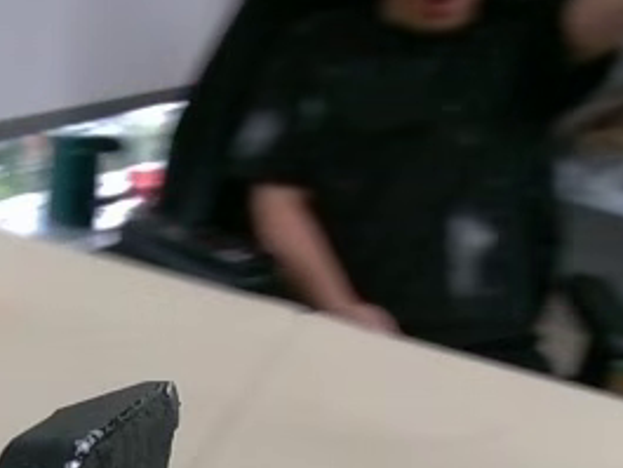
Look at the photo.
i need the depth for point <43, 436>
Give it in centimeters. Around 7.9 centimeters.
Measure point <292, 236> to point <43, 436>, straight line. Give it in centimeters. The distance is about 106.8 centimeters.
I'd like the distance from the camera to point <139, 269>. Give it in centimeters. It's about 75.1 centimeters away.
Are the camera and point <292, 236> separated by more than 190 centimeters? No
